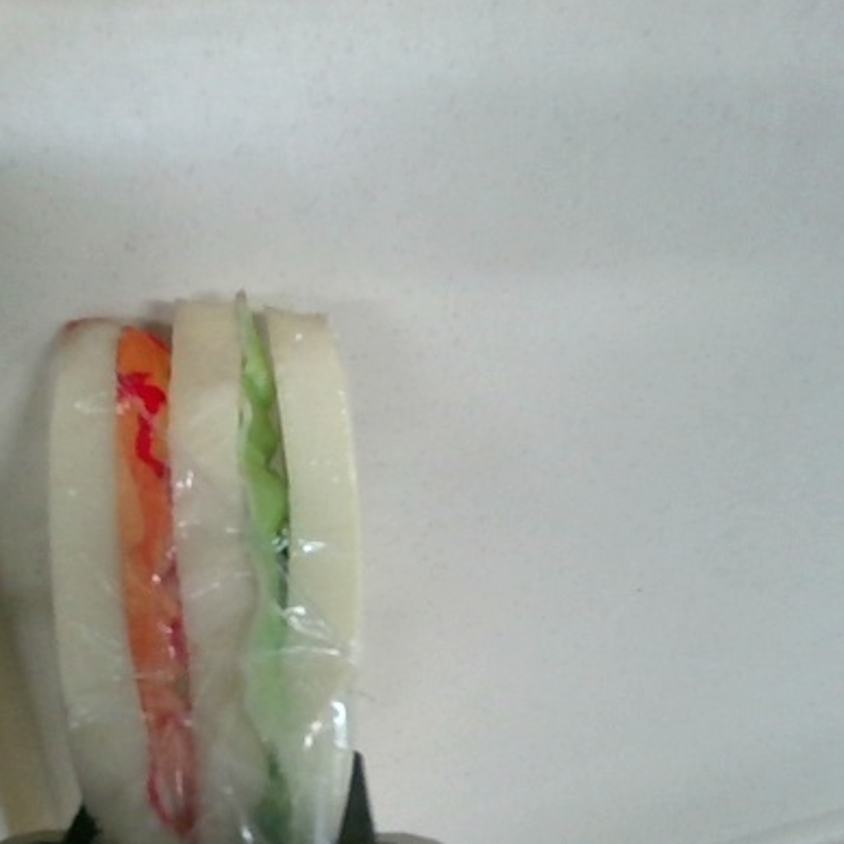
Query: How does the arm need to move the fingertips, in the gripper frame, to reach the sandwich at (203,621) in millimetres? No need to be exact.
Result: 2 to the left; 45 up; 37 back
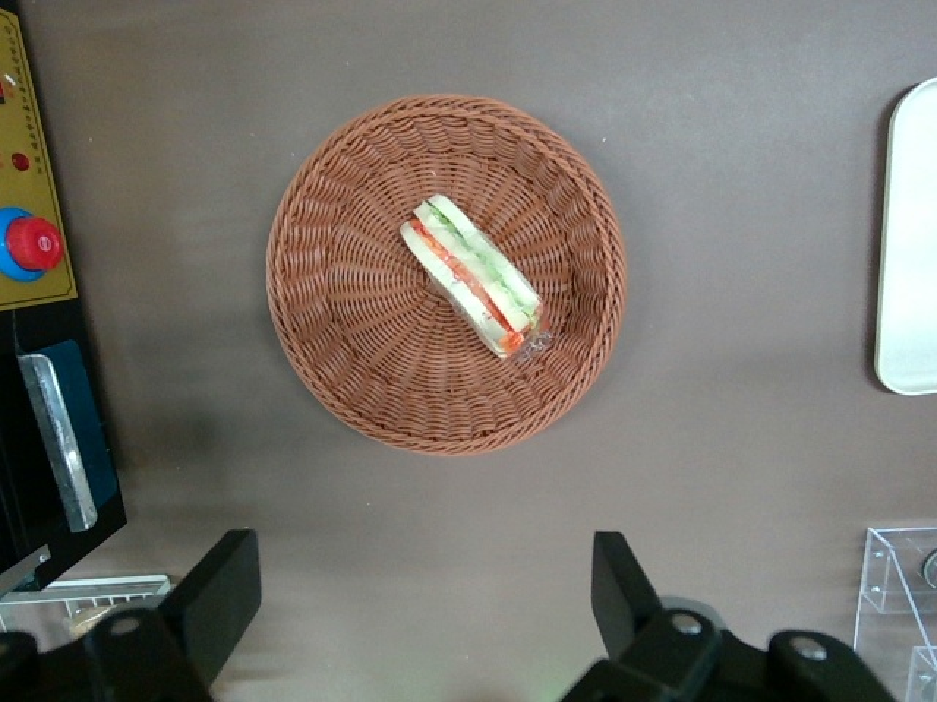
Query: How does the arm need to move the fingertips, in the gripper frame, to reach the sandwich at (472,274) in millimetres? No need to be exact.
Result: 13 to the right; 71 up; 269 forward
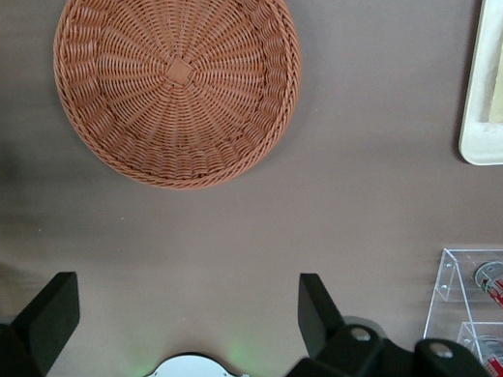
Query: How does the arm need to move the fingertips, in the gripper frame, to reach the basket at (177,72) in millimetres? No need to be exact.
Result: 40 to the left; 108 up; 341 forward
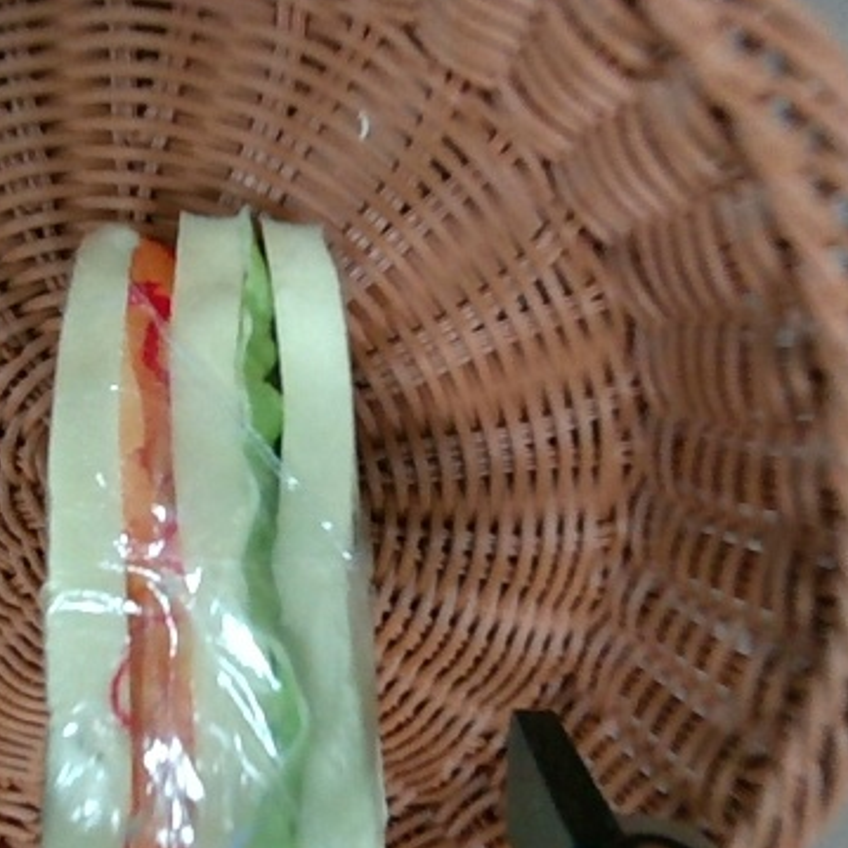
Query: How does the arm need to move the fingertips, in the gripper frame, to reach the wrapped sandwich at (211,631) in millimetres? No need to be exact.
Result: 3 to the left; 27 up; 23 back
